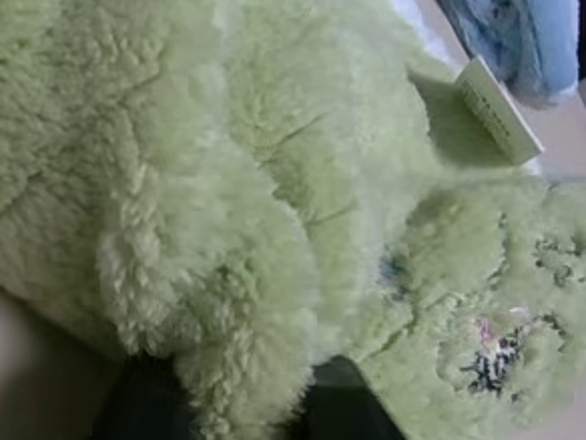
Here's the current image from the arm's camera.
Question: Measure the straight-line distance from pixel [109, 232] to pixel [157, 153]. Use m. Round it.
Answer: Approx. 0.01 m.

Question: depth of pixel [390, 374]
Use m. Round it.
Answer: Approx. 0.12 m.

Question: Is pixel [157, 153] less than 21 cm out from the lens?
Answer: Yes.

